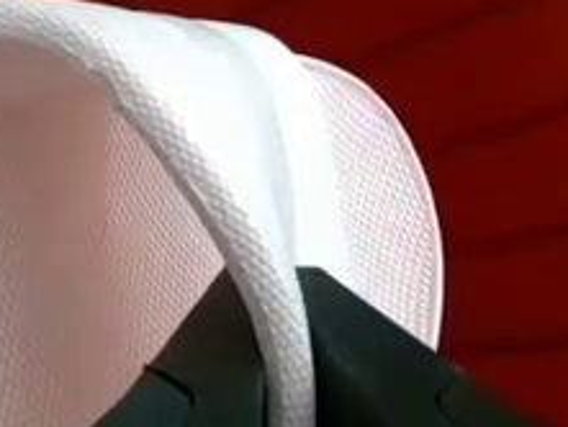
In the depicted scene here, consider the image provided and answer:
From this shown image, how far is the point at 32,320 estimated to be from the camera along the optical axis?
142 mm

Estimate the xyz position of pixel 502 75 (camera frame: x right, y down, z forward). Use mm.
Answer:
(58, -37, 228)

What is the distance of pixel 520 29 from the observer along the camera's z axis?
22.1cm

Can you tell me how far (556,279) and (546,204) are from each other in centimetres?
2.2

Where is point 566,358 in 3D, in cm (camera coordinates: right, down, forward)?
(7.9, 4.1, 24.9)

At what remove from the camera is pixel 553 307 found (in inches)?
9.64

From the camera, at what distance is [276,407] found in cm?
8.2

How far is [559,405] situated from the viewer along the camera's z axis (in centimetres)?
25.5

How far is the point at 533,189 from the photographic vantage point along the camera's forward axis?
235 millimetres

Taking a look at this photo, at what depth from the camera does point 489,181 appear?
9.51 inches

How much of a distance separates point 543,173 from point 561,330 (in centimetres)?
4.6

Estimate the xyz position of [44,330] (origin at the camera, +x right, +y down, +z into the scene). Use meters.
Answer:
(-0.042, 0.020, 0.143)

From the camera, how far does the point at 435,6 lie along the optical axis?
0.760 ft

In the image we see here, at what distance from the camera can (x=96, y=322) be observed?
0.476 feet
